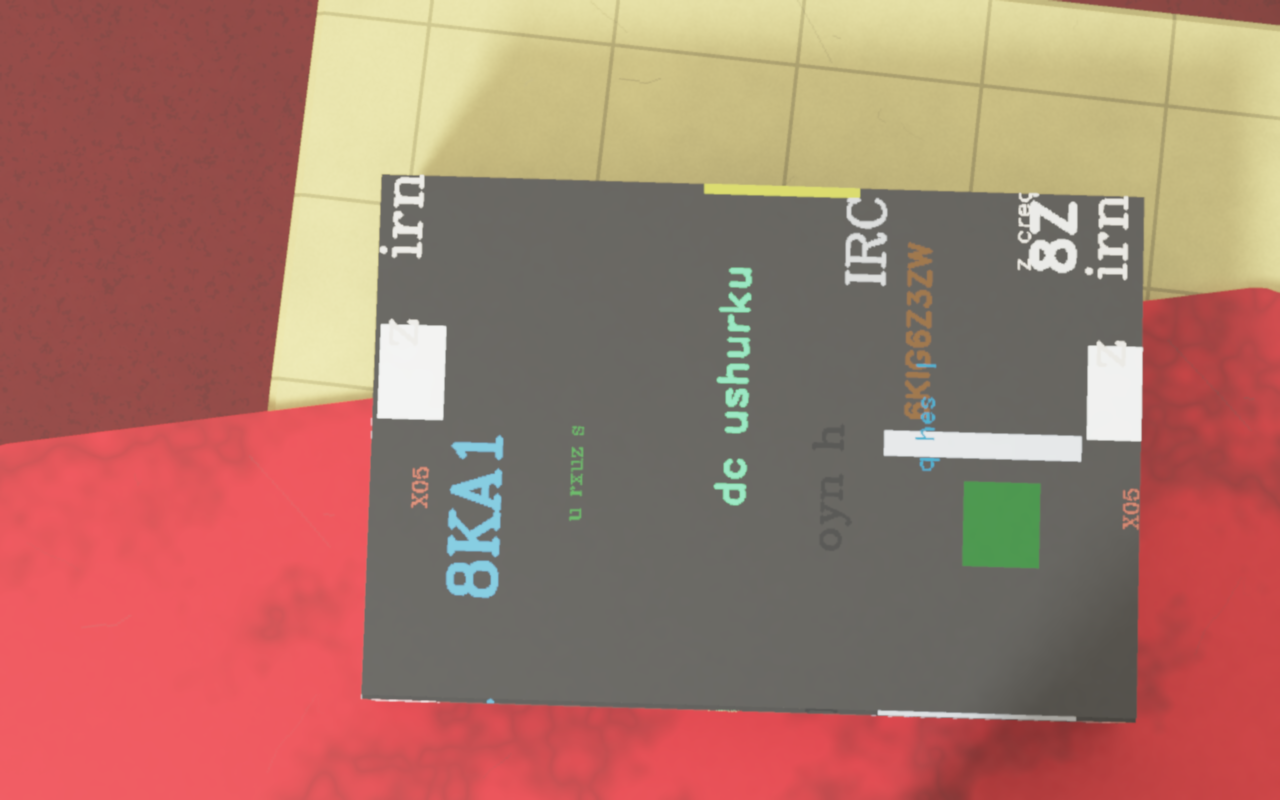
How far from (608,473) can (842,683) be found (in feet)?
0.245

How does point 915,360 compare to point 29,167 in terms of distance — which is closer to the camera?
point 915,360

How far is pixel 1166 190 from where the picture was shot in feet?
2.668

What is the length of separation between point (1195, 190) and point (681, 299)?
13.8cm

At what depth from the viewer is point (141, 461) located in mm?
805

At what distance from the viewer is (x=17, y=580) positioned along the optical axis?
0.802 m

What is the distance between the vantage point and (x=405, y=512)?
770mm

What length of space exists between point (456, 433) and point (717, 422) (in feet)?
0.205

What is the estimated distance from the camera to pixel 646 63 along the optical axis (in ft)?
2.680

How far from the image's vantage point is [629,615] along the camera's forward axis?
2.519 feet

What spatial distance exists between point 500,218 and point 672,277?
4.4 centimetres

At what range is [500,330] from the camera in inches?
30.51

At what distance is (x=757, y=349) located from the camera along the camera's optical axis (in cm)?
77.4

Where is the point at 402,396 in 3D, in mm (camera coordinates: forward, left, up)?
(773, 57, 1)

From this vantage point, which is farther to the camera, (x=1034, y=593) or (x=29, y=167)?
(x=29, y=167)

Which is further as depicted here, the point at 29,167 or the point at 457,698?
the point at 29,167

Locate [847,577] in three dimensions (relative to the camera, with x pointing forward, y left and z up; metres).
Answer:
(0.769, -0.049, -0.042)
